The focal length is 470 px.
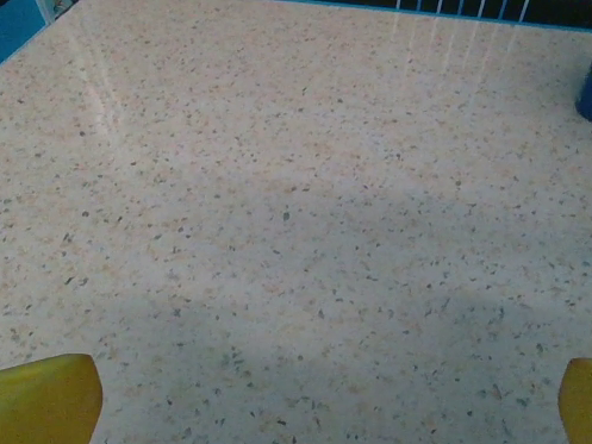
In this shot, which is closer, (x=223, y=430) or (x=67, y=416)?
(x=67, y=416)

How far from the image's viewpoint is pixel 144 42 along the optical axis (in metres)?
0.347

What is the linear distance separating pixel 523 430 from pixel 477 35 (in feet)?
0.995

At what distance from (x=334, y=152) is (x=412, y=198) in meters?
0.053

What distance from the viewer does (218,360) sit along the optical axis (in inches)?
7.15

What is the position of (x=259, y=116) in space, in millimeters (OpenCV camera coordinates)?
(-22, -65, 285)

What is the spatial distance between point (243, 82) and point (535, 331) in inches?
9.01

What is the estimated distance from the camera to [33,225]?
228 mm

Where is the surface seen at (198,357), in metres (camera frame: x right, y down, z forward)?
(-0.038, 0.052, 0.182)

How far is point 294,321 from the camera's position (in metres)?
0.192

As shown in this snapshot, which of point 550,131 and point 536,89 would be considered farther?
point 536,89

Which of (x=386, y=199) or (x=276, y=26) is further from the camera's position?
(x=276, y=26)

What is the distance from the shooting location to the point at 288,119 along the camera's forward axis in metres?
0.283

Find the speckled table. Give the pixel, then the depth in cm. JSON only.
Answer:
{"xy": [297, 226], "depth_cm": 22.6}

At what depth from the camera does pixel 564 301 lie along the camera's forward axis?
196 mm

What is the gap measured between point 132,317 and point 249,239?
0.061 m

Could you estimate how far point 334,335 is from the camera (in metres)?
0.188

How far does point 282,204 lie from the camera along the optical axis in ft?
0.773
